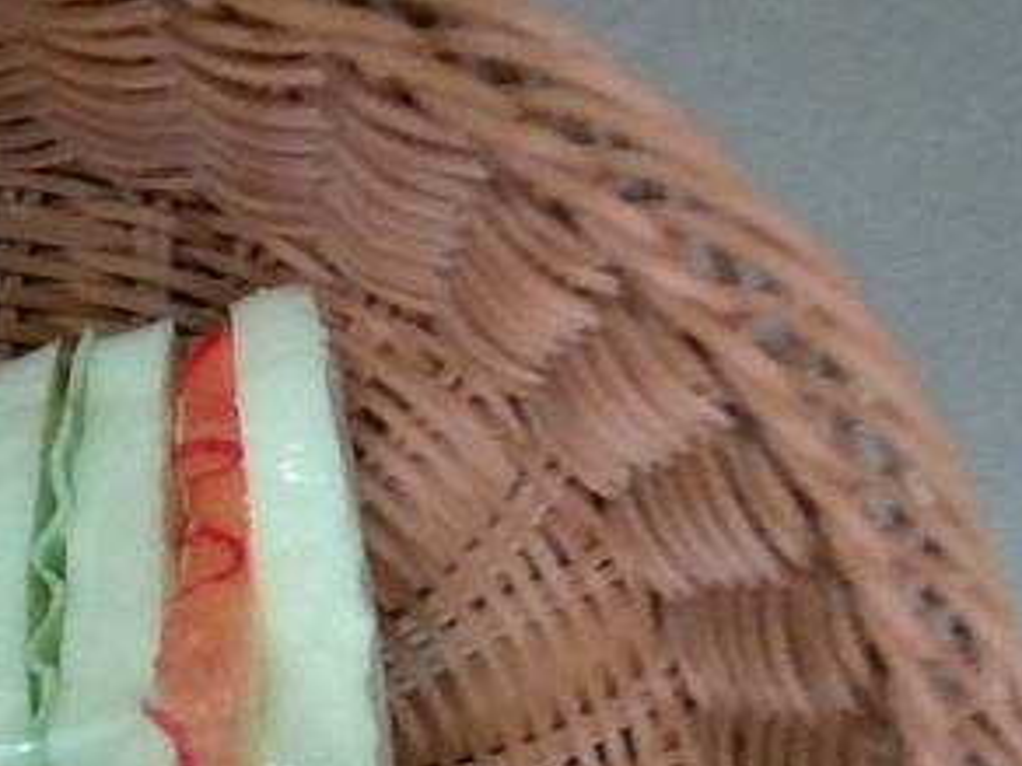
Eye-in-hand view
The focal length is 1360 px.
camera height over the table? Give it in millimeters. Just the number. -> 213
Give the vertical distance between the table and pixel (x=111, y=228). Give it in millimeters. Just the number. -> 16
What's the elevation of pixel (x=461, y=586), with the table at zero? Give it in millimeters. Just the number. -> 16
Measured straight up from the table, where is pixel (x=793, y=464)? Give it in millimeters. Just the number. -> 55
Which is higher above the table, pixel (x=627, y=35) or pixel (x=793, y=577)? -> pixel (x=793, y=577)
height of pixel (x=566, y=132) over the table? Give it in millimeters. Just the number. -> 55
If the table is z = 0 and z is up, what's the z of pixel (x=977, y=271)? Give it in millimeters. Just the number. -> 0
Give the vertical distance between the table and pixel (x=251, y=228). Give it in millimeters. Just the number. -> 17
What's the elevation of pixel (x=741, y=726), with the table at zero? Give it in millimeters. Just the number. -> 25
